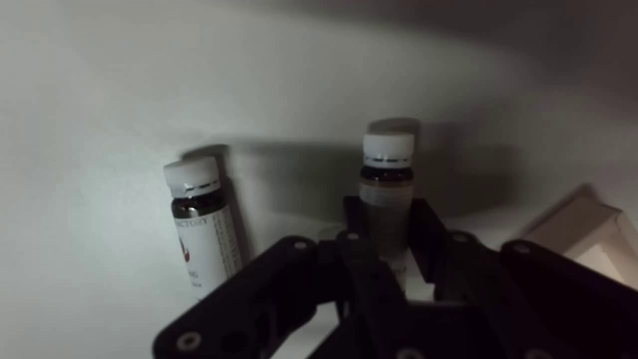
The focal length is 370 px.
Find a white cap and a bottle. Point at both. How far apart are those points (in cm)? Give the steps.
White cap: at (191, 175), depth ≈ 15.2 cm
Bottle: at (198, 206), depth ≈ 15.4 cm
Gap in the image plane ≈ 1.3 cm
Depth gap = 15.4 − 15.2 = 0.2 cm
Total distance = √(gap in the image plane² + depth gap²) = √(1.3² + 0.2²) = 1.3 cm
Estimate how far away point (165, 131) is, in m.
0.17
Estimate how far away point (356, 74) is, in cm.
16.6
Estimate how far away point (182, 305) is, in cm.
18.8
